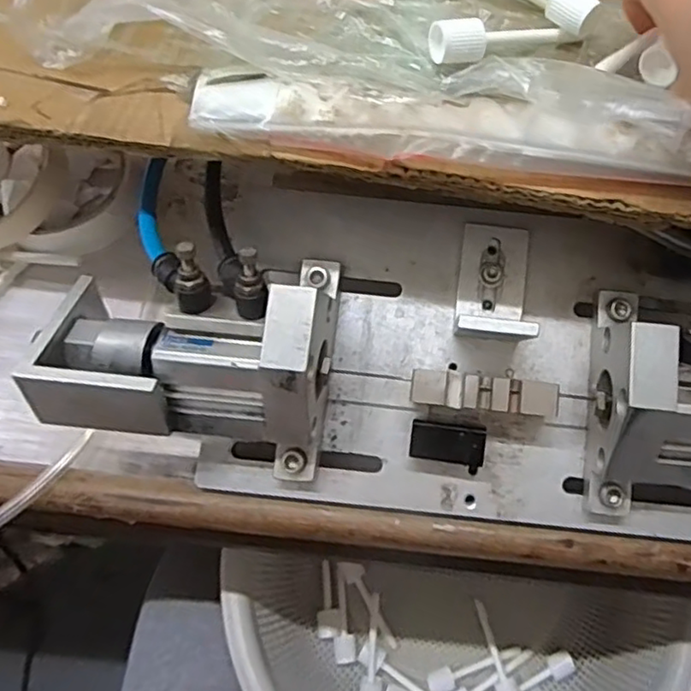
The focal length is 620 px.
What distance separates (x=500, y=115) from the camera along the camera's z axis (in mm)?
238

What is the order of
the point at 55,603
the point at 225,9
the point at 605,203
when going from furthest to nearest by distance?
the point at 55,603 → the point at 225,9 → the point at 605,203

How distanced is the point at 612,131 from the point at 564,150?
0.071 feet

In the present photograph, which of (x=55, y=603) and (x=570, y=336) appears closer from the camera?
(x=570, y=336)

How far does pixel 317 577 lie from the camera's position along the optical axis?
596 mm

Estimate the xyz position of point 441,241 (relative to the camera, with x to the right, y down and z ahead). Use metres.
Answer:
(0.054, -0.058, 0.332)

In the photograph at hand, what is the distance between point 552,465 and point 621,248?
0.12 meters

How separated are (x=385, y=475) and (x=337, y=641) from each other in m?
0.30

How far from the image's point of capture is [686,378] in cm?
25.6

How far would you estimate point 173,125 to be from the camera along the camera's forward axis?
0.27 meters

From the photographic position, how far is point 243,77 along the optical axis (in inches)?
10.07

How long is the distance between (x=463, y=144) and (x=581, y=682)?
0.49 metres

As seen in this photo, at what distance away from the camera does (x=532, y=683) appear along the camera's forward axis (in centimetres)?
55.6

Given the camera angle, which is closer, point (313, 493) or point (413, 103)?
point (413, 103)

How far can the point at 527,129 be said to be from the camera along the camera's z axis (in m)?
0.23

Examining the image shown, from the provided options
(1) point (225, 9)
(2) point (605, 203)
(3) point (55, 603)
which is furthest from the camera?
(3) point (55, 603)

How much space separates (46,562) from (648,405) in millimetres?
1000

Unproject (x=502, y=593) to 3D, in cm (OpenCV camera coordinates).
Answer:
(14.4, 21.6, 57.9)

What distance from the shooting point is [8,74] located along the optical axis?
0.948ft

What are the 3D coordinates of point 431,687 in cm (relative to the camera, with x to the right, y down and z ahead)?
(7.7, 27.6, 55.9)

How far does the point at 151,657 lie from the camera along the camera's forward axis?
1.746 ft

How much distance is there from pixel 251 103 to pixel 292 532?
213 millimetres
